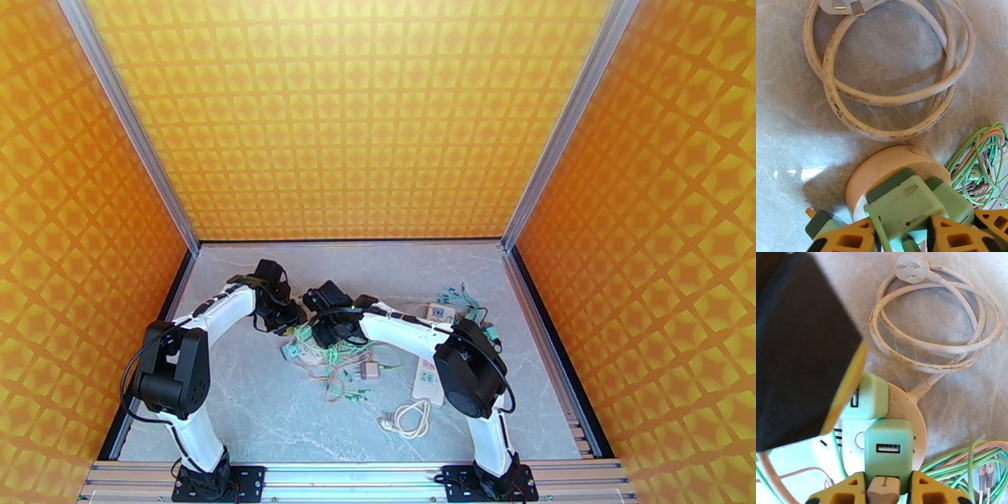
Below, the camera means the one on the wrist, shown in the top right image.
Measured left/right from the fingertips, the round socket near (875,170) sits 2.1 centimetres to the left.
Looking through the wrist camera, the vertical separation between the gripper's forward line and the round socket near (875,170) is 0.4 centimetres up.
The round socket near (875,170) appears at a camera distance of 12.4 centimetres.
